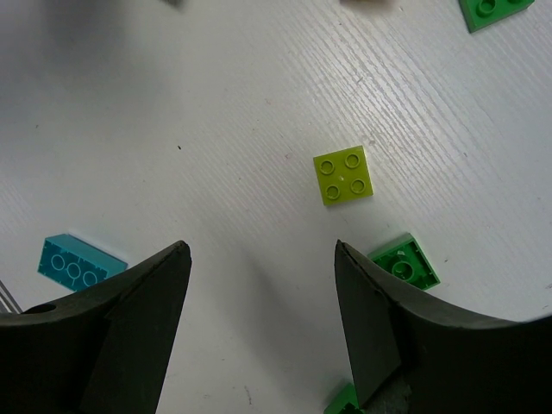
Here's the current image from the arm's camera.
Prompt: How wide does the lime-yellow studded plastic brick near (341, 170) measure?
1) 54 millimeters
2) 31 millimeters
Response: 2) 31 millimeters

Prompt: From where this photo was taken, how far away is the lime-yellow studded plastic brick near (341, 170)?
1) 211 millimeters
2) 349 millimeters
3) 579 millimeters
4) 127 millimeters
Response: 1) 211 millimeters

